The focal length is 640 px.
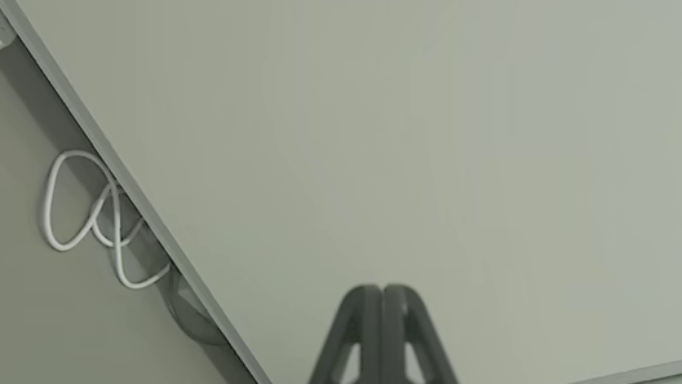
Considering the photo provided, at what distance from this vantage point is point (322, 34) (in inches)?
26.25

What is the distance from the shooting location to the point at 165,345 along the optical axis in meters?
0.858

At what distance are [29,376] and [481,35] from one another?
22.57 inches

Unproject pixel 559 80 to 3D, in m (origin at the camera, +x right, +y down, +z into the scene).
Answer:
(0.228, -0.115, 0.649)

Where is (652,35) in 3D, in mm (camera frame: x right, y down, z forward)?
(310, -156, 613)

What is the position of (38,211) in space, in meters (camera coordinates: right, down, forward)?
(-0.339, 0.024, 0.739)

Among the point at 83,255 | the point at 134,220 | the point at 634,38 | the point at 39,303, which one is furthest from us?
the point at 134,220

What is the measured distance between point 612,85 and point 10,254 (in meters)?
0.652

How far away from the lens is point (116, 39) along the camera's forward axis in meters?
0.705

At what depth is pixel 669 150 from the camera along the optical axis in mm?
662

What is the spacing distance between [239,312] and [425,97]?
39.5 centimetres

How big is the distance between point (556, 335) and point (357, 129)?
0.383m

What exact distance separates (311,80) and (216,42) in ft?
0.347

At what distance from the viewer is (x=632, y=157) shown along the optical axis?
0.673m

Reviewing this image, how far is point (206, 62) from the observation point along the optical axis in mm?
701

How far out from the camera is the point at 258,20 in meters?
0.671

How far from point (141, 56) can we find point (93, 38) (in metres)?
0.052

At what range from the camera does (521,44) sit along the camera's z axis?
0.638 m

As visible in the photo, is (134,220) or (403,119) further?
(134,220)

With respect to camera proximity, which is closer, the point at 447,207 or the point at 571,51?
the point at 571,51

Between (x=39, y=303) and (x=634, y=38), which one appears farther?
(x=39, y=303)

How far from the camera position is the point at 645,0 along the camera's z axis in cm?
60.0

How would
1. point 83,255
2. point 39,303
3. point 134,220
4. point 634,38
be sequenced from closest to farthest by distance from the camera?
point 634,38 → point 39,303 → point 83,255 → point 134,220
